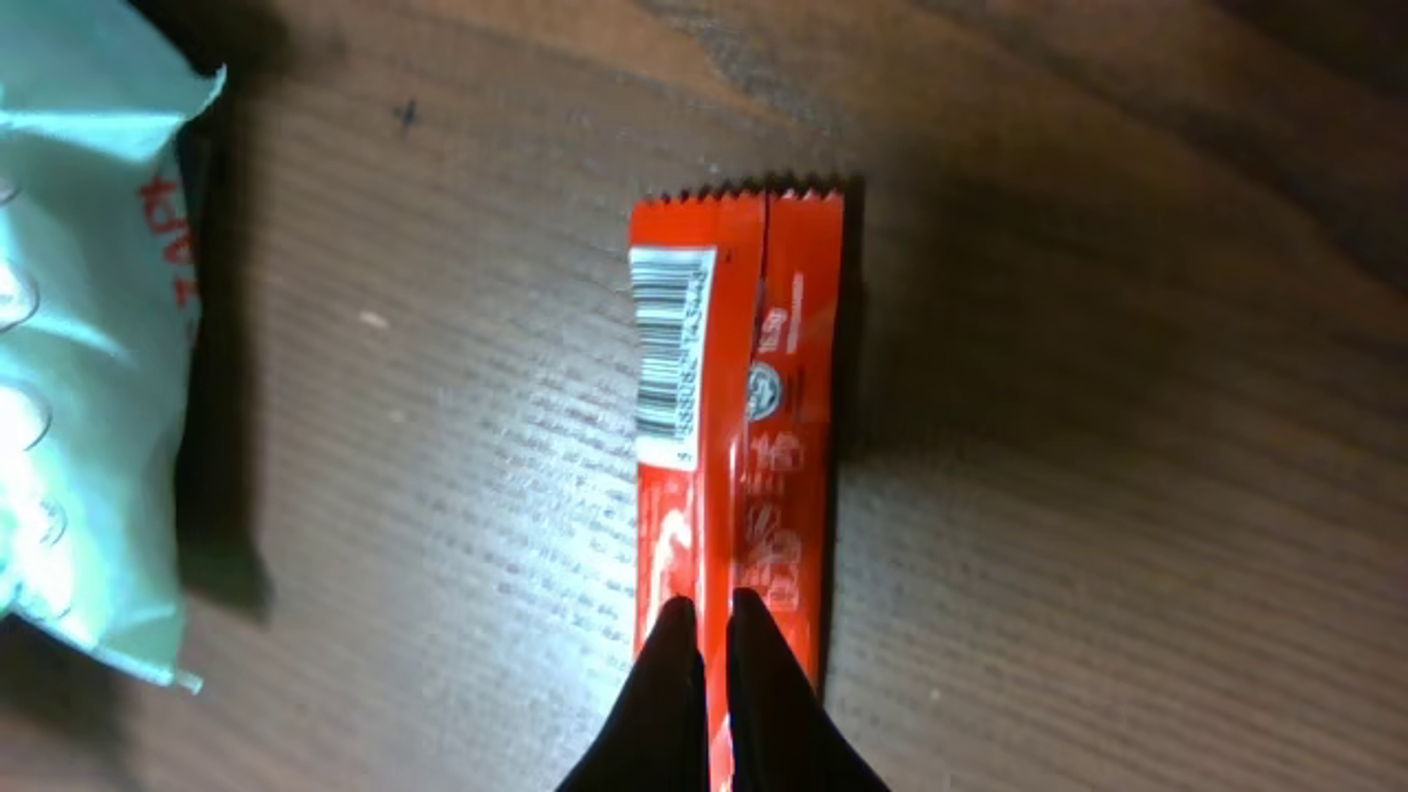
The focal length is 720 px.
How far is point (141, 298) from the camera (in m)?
0.12
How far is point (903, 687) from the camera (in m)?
0.12
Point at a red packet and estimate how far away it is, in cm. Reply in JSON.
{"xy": [735, 254], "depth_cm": 10.4}
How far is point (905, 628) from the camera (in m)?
0.12
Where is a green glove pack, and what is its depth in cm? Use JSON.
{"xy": [104, 91], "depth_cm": 9.9}
